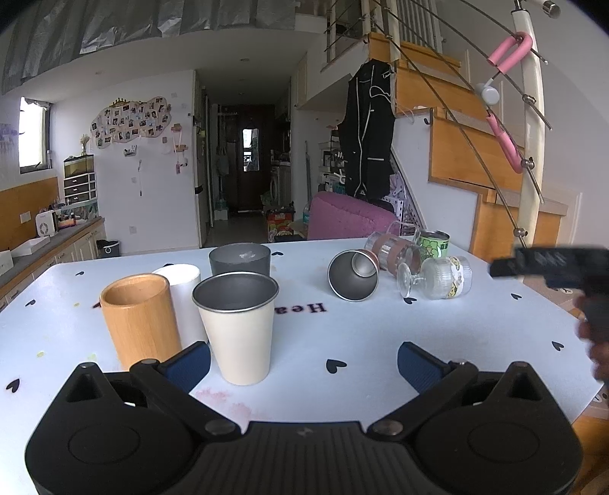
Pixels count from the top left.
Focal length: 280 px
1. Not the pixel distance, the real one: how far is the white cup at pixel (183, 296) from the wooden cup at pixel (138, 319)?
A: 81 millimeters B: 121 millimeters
A
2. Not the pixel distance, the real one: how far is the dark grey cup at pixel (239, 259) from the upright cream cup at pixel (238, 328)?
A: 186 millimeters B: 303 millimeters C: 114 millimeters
C
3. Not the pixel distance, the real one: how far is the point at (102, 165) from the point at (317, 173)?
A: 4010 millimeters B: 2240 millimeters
B
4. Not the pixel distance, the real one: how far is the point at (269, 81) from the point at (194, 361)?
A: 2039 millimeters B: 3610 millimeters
B
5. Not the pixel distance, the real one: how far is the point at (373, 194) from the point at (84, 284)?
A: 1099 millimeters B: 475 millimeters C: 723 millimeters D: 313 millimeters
A
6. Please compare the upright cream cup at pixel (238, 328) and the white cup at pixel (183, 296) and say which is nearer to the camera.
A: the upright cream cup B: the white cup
A
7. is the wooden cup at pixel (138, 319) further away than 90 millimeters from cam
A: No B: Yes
B
